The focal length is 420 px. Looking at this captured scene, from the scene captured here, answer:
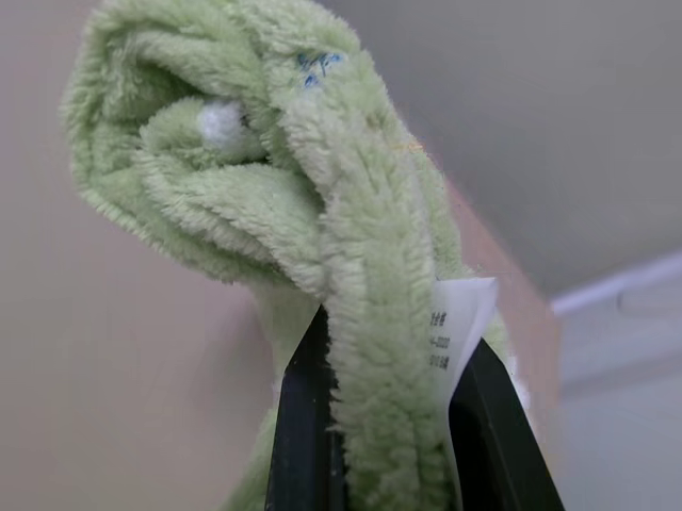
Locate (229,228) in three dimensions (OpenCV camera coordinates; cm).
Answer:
(-1.8, -0.5, 7.3)

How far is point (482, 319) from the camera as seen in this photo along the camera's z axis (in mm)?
66

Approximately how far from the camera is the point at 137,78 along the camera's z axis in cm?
8.2

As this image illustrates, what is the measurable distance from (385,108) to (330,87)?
10 mm

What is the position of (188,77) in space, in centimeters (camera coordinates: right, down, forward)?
(-2.7, -3.3, 7.7)

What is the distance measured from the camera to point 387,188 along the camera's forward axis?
67mm

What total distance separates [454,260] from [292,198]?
0.127ft

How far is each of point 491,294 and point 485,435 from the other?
0.070 feet

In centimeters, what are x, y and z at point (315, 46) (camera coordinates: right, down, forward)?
(-0.3, -3.7, 7.4)

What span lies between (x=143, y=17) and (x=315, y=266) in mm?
54

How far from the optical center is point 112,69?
3.15 inches

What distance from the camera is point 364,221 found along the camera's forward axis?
6.4cm

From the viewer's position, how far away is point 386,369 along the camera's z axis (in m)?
0.061

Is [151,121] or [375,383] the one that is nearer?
[375,383]

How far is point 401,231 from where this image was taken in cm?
6.5

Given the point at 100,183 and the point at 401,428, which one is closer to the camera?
the point at 401,428

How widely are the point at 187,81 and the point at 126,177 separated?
0.022 metres

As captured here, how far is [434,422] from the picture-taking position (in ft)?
0.203

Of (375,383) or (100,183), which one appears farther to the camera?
(100,183)

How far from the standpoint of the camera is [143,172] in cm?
8.0
